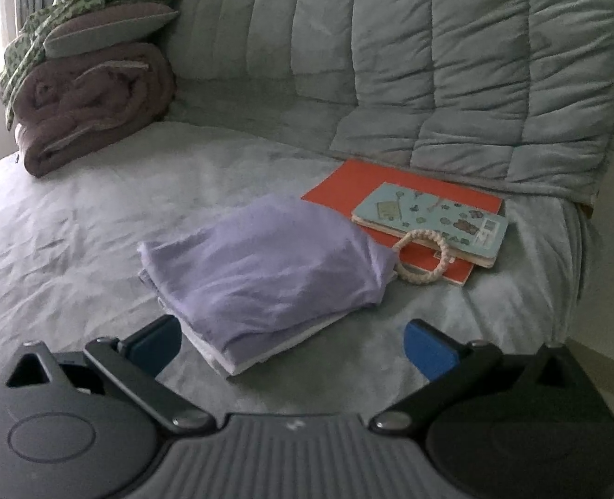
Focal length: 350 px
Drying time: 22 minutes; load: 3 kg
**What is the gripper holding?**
Nothing, it's empty

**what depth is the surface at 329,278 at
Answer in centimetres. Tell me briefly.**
Close to 27.9 cm.

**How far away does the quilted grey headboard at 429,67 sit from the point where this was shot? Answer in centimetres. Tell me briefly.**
The camera is 41.1 cm from the quilted grey headboard at 429,67.

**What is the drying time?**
The drying time is 22 minutes.

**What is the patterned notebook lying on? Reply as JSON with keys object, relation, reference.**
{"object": "patterned notebook", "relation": "on", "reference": "red-orange flat book or folder"}

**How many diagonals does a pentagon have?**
A pentagon has five diagonals.

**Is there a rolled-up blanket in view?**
Yes, at the upper left

